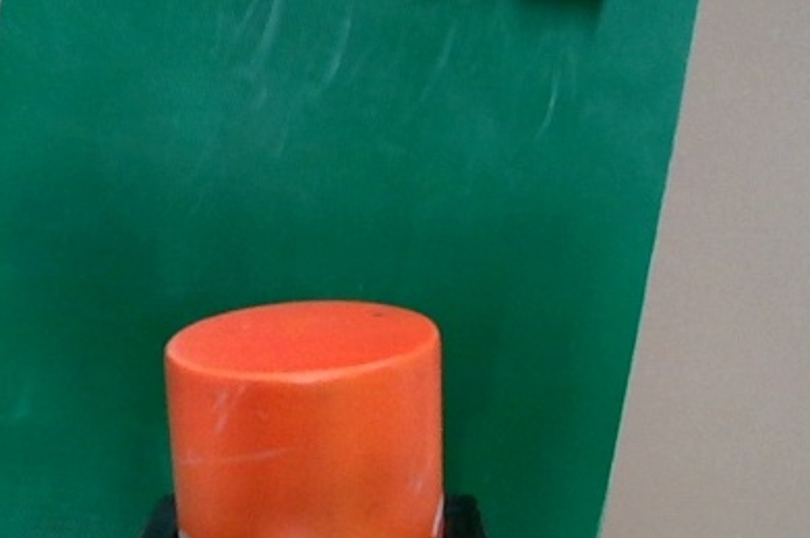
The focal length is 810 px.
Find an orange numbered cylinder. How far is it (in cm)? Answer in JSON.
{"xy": [305, 402], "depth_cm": 11.6}
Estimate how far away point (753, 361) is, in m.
0.280
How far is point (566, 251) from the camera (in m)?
0.179
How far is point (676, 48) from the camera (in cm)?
18.0
